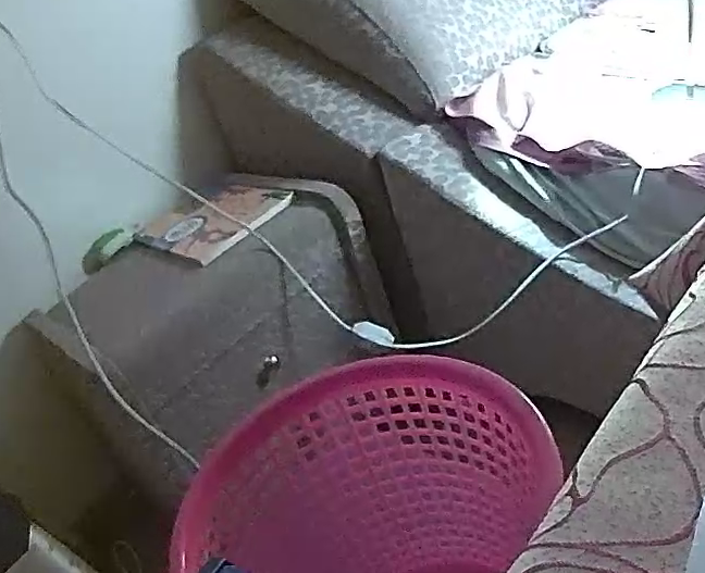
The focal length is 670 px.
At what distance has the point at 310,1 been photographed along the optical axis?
1.003 m

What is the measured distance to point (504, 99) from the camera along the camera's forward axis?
3.037ft

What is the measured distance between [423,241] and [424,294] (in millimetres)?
102

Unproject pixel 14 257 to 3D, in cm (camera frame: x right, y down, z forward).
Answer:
(-56.1, -6.5, 100.6)

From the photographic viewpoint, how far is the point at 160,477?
0.904m

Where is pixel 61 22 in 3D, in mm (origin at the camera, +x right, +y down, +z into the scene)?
(-499, -437, 977)

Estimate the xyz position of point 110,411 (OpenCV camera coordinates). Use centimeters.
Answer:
(-33.4, 15.4, 85.9)

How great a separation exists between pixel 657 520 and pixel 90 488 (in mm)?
1157

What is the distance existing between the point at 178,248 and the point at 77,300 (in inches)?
7.34

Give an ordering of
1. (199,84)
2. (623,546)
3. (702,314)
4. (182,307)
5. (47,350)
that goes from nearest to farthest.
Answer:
(623,546) < (702,314) < (182,307) < (47,350) < (199,84)

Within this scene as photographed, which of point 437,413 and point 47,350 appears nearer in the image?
point 437,413

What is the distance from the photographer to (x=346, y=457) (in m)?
0.418

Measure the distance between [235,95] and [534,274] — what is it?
598 millimetres

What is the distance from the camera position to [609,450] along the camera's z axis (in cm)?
21.3

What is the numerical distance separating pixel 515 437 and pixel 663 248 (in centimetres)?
52.6

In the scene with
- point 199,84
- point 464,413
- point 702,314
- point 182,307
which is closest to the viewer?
point 702,314

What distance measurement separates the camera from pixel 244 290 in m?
0.909

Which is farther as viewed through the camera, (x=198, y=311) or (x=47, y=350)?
(x=47, y=350)

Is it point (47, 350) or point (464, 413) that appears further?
point (47, 350)

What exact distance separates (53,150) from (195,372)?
0.471 meters

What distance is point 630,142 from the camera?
30.74 inches

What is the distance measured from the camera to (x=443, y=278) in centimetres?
98.8

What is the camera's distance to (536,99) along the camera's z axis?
0.910 metres
